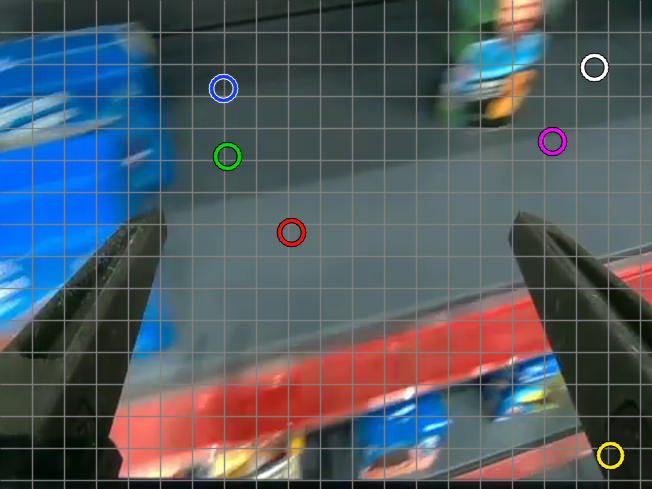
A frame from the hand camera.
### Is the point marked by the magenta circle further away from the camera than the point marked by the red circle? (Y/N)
Y

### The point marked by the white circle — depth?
I'd estimate 0.457 m.

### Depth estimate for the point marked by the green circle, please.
Roughly 0.355 m from the viewpoint.

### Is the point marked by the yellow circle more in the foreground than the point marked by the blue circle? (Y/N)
Y

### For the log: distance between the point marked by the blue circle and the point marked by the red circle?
0.194 m

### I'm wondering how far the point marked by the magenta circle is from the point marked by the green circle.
Estimated: 0.266 m.

